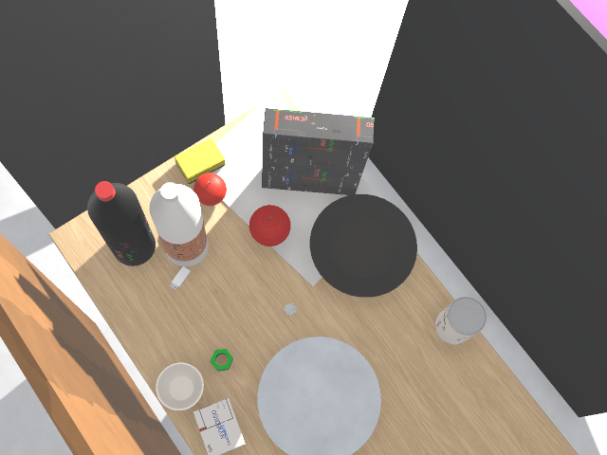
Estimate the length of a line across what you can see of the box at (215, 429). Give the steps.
Actual span ≈ 6.8 cm
Edge pixels: (201, 434), (236, 422)
Span in pixels = √((236 − 201)² + (434 − 422)²) = 37 px
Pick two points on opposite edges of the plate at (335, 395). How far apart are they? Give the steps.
Actual span ≈ 23.5 cm
Edge pixels: (257, 395), (379, 395)
Span in pixels = 379 − 257 = 122 px
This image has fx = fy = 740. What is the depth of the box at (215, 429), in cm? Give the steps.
Depth = focal length × actual span / span in pixels = 740 × 6.8 / 37 = 136.0 cm
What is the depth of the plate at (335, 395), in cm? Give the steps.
Depth = focal length × actual span / span in pixels = 740 × 23.5 / 122 = 142.5 cm
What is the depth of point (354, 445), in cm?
138.7
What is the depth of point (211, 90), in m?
2.116
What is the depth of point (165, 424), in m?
2.146
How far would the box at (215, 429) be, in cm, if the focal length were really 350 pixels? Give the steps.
Depth = focal length × actual span / span in pixels = 350 × 6.8 / 37 = 64.3 cm
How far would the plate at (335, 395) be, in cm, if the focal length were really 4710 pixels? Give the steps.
Depth = focal length × actual span / span in pixels = 4710 × 23.5 / 122 = 907.3 cm
